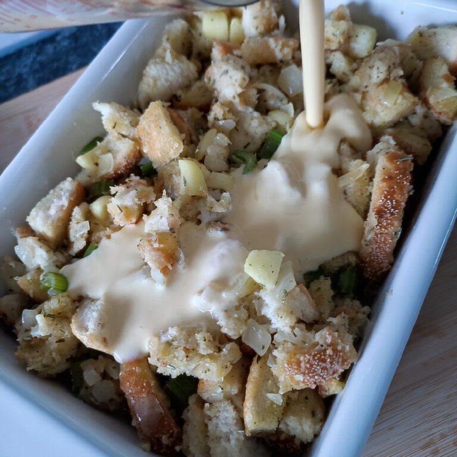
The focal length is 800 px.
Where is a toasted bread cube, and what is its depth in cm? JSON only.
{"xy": [385, 212], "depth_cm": 40.8}
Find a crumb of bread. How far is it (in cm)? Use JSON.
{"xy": [192, 354], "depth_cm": 38.4}
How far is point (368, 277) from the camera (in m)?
0.422
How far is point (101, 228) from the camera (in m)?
0.435
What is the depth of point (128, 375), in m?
0.396
